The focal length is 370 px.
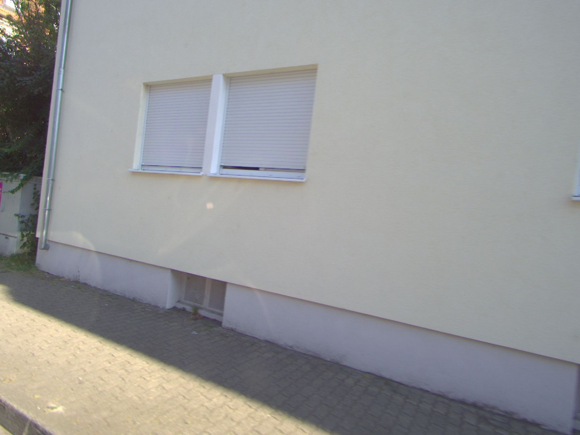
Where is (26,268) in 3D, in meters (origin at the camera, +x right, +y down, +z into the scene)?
(-4.68, 0.88, 6.45)

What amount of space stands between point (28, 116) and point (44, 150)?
1352mm

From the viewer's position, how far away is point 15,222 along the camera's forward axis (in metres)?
7.25

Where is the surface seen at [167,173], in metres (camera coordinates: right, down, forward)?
(-1.80, -0.62, 5.39)

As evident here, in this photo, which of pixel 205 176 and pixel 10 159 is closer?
pixel 205 176

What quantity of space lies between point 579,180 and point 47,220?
24.1ft

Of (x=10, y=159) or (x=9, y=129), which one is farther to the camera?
(x=10, y=159)

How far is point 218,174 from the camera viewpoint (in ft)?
16.0

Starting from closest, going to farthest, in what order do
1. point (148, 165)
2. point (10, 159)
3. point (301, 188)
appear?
point (301, 188)
point (148, 165)
point (10, 159)

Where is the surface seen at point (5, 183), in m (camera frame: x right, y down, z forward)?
(-5.75, -0.66, 7.38)

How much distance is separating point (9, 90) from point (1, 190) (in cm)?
220

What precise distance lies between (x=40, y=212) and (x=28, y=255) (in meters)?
1.03

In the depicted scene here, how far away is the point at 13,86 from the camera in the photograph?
7.51 meters

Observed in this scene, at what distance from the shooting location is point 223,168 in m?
4.86

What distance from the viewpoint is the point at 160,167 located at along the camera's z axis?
5.37 metres

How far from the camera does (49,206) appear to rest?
630cm

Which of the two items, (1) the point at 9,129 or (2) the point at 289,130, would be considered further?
(1) the point at 9,129

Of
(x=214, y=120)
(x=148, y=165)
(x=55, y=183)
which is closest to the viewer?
(x=214, y=120)

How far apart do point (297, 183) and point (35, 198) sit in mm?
6140

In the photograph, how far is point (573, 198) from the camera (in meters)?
3.01

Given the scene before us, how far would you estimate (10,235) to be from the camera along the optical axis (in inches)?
287

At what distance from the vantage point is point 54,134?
20.7 ft

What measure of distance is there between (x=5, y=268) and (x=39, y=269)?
543mm
